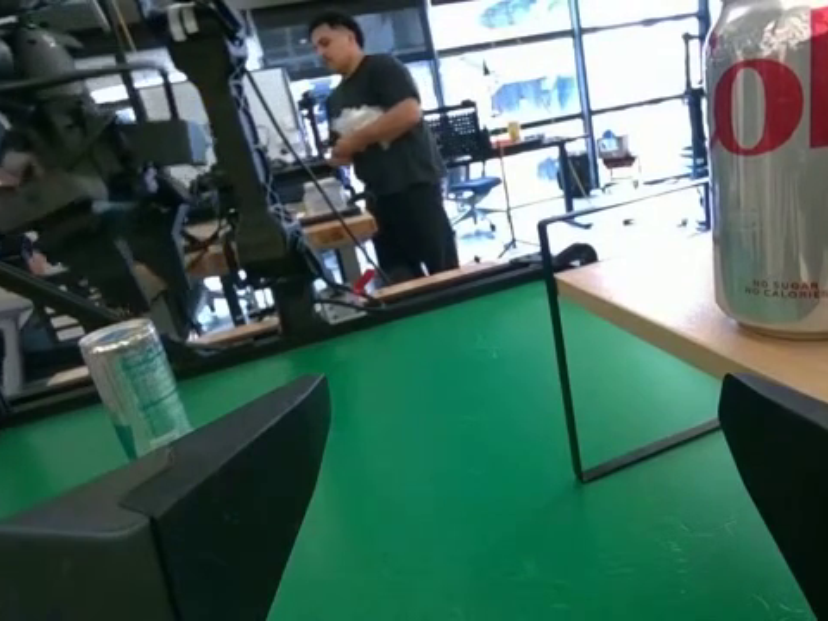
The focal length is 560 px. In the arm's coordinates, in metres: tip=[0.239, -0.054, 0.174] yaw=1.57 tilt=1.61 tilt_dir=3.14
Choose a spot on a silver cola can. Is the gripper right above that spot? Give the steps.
Silver cola can: pixel (811, 59)
Going straight down, the gripper lands: below the image
Offset right in the image ~ 0.096 m
Offset up in the image ~ 0.082 m
Image right, in the arm's axes = (cos(yaw), sin(yaw)) = (cos(1.57), sin(1.57)) = (0.001, 1.000)
Image up, in the arm's axes = (-sin(yaw), cos(yaw)) = (-1.000, 0.001)
Move = offset right * image right + offset up * image up = 0.096 * (0.001, 1.000) + 0.082 * (-1.000, 0.001) = (-0.082, 0.096) m
Goal = tip + move = (0.239, -0.054) + (-0.082, 0.096) = (0.157, 0.042) m
Distance to move = sqrt((-0.082)**2 + 0.096**2) = 0.126 m
Lined up (within 0.02 m)? 0.126 >= 0.02, so no
